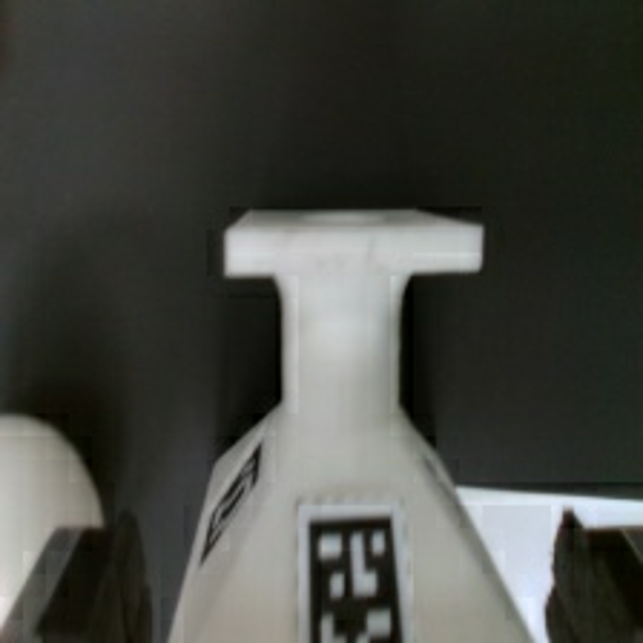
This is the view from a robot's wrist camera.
[request] Would you say the bulb at (30, 503) sits under 30 cm away from the camera? Return a boolean.
[reply] True
[request] Where along the depth axis is the spot at pixel (104, 477), counting from the camera? Roughly is fine. Reply in plain English.
[reply] In this image, the depth of the spot at pixel (104, 477) is roughly 17 cm.
[request] I want to know how far the spot at pixel (566, 38) is from the camera. Roughly is fine. Reply in plain English.
[reply] Along the camera's viewing axis, the spot at pixel (566, 38) is 15 cm out.
[request] In this picture, how far from the camera is the spot at pixel (144, 538)? Roughly is fine. Reply in plain English.
[reply] The spot at pixel (144, 538) is at a depth of 18 cm.
[request] Compare the depth of the spot at pixel (566, 561) and the spot at pixel (127, 297); which is closer to the camera? Reply in plain English.
[reply] The spot at pixel (566, 561) and the spot at pixel (127, 297) differ in depth, and the closer of them is the spot at pixel (566, 561).
